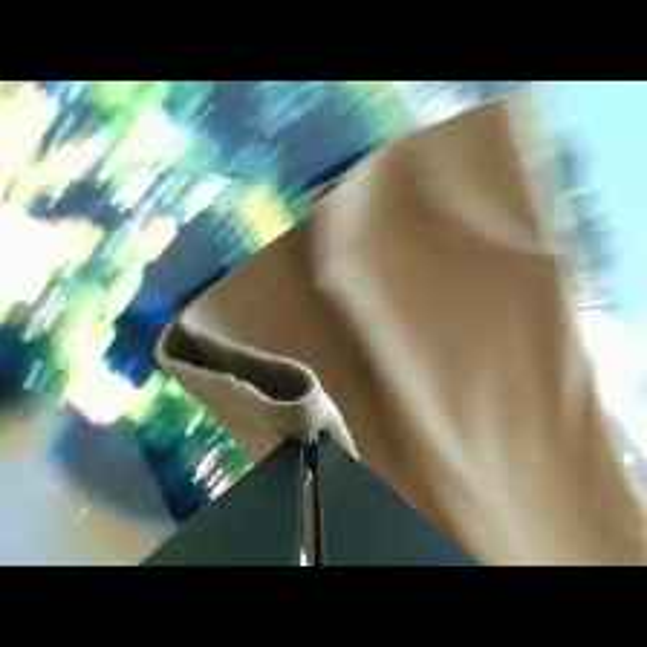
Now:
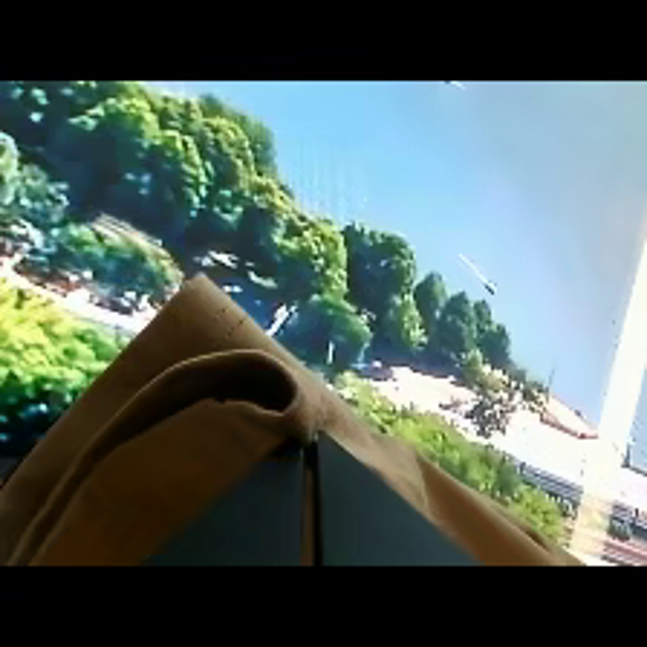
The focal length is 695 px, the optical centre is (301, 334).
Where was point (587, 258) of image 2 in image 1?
out of view
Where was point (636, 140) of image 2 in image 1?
out of view
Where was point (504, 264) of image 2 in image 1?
[643, 210]
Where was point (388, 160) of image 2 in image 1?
[606, 107]
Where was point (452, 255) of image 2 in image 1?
[616, 187]
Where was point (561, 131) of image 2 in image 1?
out of view
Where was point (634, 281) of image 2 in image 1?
out of view
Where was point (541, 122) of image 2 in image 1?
out of view
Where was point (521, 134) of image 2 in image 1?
out of view
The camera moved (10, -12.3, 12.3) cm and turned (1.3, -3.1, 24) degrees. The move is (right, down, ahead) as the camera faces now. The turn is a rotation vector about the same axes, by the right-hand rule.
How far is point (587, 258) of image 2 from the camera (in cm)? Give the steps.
Match in image 1: out of view, so can't triangulate
Estimated depth ≈ 32.3 cm
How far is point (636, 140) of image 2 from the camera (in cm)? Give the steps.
Match in image 1: out of view, so can't triangulate
Estimated depth ≈ 34.2 cm
